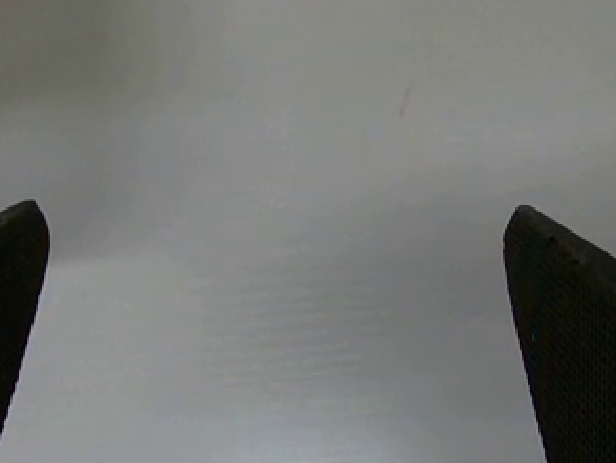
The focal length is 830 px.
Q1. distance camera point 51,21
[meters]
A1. approx. 0.320 meters

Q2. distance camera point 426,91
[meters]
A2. approx. 0.353 meters

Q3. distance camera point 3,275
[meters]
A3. approx. 0.130 meters

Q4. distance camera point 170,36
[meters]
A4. approx. 0.330 meters

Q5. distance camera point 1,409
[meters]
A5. approx. 0.133 meters

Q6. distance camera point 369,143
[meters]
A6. approx. 0.349 meters

